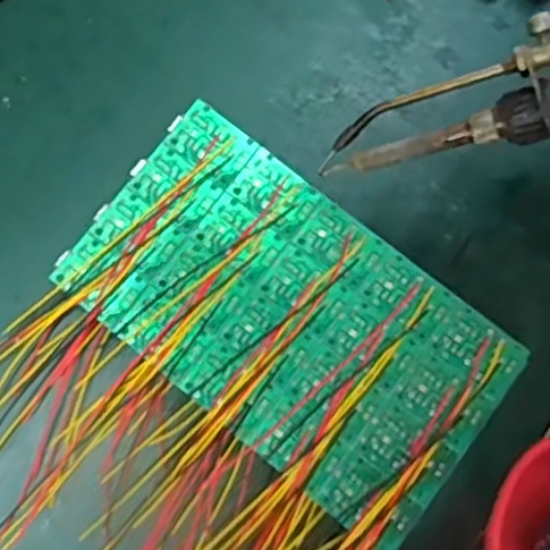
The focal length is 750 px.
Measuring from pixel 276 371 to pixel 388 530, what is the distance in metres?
0.073

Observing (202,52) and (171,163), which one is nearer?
(171,163)

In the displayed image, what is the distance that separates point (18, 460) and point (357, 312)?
16.0 centimetres

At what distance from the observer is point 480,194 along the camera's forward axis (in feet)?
1.225

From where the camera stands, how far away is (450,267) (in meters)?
0.369

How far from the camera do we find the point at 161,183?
0.319 m

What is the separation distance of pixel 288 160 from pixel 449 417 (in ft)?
0.433

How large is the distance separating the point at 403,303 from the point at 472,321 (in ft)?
0.095

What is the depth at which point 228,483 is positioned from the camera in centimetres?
32.0

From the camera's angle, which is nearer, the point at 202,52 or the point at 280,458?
the point at 280,458

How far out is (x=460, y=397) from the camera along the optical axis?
0.330 meters

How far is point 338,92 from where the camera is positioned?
1.201ft

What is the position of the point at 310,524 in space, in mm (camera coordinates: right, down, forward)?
(12, 99, 325)

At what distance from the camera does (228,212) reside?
32.3cm

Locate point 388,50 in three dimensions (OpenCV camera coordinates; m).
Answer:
(0.055, -0.111, 0.372)

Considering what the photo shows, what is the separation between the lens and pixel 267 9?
366 millimetres

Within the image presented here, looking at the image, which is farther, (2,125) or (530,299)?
(530,299)

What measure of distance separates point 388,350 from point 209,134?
11.8cm

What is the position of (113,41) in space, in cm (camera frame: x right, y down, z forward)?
(-7.8, -11.4, 35.1)

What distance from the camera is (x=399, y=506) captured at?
1.053 feet

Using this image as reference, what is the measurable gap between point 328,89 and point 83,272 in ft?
0.491
